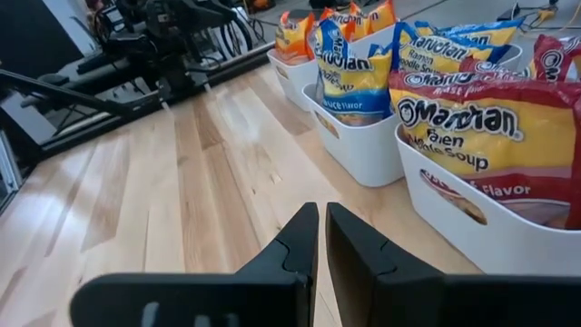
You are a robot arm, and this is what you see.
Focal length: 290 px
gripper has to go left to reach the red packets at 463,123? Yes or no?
No
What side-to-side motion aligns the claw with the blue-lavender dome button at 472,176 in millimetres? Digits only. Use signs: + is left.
Not in the image
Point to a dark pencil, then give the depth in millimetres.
No dark pencil in this image
